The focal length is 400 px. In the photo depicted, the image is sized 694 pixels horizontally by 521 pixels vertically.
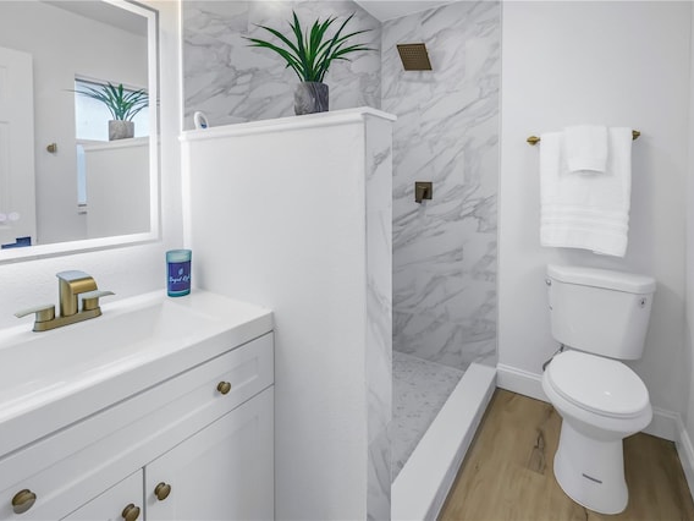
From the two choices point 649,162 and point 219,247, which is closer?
point 219,247

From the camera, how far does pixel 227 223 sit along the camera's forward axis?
1.39m

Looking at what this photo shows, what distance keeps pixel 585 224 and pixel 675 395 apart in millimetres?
980

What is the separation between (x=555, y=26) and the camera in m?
2.18

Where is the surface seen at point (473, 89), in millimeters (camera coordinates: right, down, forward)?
(773, -1042, 2468)

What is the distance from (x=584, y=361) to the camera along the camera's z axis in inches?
72.9

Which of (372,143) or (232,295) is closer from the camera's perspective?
(372,143)

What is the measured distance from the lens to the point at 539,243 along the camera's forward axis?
234 centimetres

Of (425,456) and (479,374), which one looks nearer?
(425,456)

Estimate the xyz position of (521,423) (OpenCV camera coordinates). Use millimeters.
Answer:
(947, 887, 2196)

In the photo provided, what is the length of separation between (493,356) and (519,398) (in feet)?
0.92

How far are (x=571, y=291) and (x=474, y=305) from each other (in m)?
0.64

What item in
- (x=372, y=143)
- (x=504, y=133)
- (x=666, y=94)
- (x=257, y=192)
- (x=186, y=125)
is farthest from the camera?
(x=504, y=133)

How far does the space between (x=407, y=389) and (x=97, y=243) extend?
1878 mm

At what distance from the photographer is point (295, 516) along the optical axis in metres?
1.31

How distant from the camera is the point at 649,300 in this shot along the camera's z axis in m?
1.90

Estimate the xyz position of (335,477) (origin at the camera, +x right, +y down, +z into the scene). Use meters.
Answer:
(-0.03, 0.64, 1.20)

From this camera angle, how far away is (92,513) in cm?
85

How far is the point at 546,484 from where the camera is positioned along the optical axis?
1766 millimetres

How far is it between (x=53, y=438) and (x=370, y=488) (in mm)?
799

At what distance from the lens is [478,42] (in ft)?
7.96

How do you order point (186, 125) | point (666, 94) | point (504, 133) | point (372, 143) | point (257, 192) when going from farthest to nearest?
point (504, 133), point (666, 94), point (186, 125), point (257, 192), point (372, 143)

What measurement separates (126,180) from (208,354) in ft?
2.38
